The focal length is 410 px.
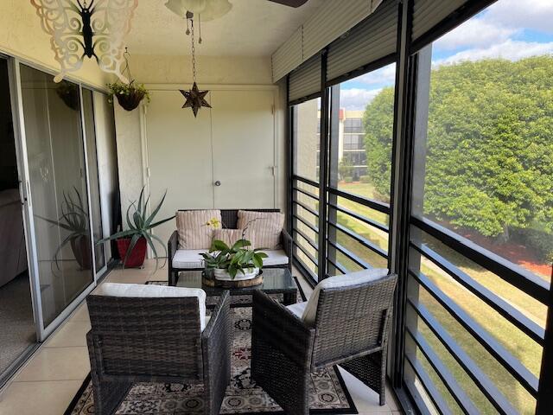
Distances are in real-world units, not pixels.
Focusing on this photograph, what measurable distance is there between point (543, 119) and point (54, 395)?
2.61 m

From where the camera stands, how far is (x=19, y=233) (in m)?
3.47

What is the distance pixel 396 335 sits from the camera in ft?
7.41

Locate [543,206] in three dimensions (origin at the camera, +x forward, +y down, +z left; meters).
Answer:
(1.19, 0.00, -0.78)

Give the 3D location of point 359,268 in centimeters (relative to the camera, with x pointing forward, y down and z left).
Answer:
(302, 45, -62)

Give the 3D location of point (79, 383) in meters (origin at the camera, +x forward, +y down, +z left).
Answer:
(2.35, 1.02, 1.14)

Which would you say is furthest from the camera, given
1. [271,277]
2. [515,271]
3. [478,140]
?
[271,277]

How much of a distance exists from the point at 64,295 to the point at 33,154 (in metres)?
1.19

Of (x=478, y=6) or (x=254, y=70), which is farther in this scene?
(x=254, y=70)

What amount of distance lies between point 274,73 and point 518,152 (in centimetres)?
387

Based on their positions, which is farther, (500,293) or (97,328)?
(97,328)

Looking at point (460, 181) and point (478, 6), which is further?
point (460, 181)

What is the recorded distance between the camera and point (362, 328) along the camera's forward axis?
1951 mm

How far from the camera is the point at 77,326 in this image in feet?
10.2

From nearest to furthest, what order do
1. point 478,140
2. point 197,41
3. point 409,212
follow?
point 478,140 < point 409,212 < point 197,41

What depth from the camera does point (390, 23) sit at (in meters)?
2.24

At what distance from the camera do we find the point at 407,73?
204cm

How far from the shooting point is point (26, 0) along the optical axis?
8.21 feet

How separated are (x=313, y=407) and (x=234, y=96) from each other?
375 centimetres

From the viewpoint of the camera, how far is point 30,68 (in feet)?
8.93

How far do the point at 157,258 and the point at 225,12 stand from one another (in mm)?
3126

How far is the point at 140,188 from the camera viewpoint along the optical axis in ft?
15.9

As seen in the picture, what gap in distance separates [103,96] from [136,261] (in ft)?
6.20
